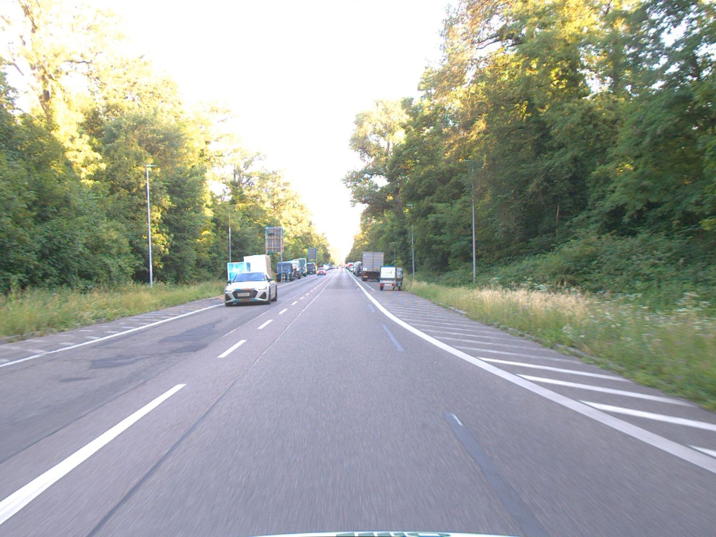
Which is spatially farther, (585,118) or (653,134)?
(585,118)

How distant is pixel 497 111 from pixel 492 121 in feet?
3.30

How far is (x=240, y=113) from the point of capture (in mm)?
75847

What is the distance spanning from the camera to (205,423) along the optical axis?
7.17 m

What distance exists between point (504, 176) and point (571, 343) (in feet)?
101

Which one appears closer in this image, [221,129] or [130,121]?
[130,121]

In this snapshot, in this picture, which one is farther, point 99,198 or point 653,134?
point 99,198

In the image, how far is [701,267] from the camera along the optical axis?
75.6 ft

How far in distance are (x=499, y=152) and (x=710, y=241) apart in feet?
58.7

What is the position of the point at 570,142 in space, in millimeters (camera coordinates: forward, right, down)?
(39777, 11682, -6631)

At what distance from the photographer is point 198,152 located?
218ft

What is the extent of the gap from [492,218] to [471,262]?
1176 cm

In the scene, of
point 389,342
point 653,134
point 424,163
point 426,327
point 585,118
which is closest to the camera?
point 389,342

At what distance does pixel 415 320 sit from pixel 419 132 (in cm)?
4972

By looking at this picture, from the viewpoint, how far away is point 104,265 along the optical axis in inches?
1556

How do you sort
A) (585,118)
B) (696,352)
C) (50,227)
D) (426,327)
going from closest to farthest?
(696,352) < (426,327) < (50,227) < (585,118)

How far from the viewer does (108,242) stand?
39.3 metres

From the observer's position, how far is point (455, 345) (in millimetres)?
14602

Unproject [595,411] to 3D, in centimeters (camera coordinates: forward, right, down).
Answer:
(779, 255, 147)

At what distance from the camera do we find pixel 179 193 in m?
61.7

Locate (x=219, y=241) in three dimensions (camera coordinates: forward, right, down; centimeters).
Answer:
(7756, -1489, -278)

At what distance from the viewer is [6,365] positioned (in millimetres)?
12802

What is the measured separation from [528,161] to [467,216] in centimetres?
1072
